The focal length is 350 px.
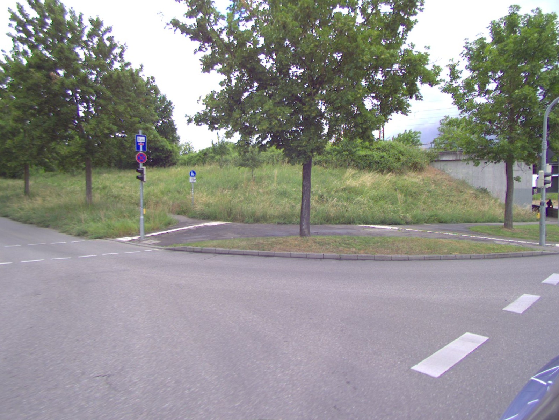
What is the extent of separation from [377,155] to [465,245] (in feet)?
71.8

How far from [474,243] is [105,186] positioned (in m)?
31.9

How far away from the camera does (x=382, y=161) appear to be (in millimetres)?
32694

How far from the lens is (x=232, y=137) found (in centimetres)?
1123

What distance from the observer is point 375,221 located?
64.0ft

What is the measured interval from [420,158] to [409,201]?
32.8 feet

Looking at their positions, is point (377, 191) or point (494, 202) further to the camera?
point (494, 202)

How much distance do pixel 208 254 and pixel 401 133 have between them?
5764cm

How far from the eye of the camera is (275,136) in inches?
423

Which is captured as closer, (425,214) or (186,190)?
(425,214)

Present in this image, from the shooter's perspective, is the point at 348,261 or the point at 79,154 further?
the point at 79,154

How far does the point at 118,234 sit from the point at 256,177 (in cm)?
1542

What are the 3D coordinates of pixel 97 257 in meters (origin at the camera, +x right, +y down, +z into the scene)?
(-5.39, 1.35, 10.08)

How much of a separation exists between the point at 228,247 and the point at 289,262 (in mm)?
2802

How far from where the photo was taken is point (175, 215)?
715 inches

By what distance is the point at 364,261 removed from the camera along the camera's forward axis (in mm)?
9882

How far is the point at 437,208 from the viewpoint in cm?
2262

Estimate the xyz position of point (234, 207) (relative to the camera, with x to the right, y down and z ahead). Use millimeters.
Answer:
(-2532, -160, 19391)

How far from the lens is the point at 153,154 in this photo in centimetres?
4695

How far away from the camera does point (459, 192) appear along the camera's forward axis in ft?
94.5

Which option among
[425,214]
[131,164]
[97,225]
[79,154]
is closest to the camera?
[97,225]

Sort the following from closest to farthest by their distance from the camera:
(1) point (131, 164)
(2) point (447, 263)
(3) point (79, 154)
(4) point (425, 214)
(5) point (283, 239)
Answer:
(2) point (447, 263)
(5) point (283, 239)
(3) point (79, 154)
(4) point (425, 214)
(1) point (131, 164)

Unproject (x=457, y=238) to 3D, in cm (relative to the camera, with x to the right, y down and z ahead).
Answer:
(671, 103, 1348)
